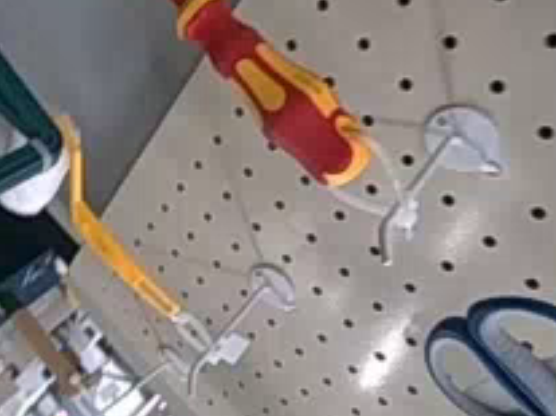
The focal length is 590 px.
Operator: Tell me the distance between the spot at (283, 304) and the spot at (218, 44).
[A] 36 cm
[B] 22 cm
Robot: [B]
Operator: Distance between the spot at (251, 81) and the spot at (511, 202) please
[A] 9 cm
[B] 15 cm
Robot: [B]
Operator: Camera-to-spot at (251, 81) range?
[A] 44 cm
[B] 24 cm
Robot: [B]
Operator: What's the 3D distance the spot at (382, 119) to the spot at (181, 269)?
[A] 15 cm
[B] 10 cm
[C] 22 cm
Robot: [C]
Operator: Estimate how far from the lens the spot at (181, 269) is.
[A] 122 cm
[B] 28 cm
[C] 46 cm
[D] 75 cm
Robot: [C]
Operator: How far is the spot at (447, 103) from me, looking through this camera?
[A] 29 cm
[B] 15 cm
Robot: [A]
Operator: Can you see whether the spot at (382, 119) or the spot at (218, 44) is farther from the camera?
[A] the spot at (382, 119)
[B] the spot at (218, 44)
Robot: [A]
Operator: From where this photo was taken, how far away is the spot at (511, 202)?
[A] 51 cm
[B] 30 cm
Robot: [B]
